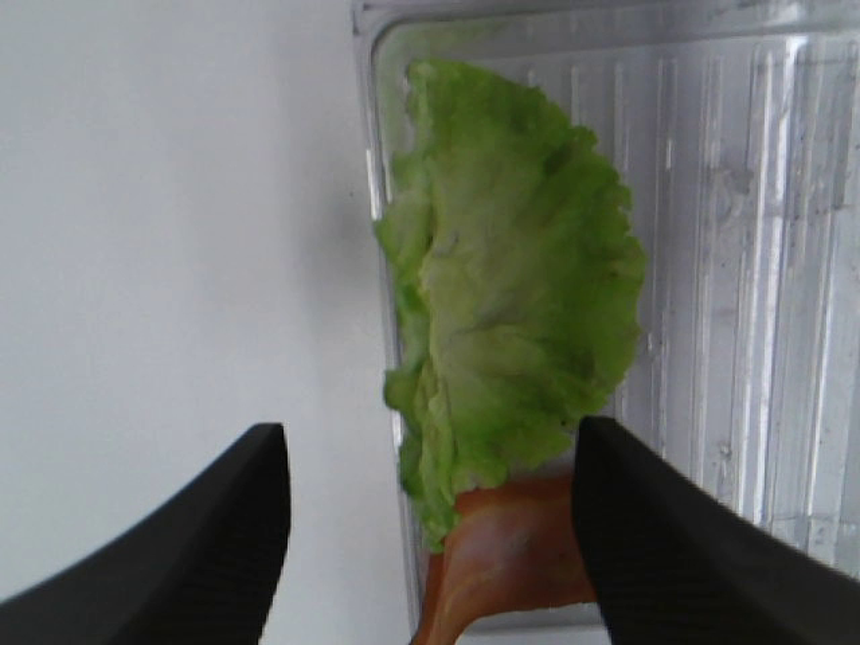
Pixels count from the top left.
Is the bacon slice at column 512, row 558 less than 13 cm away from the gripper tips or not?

Yes

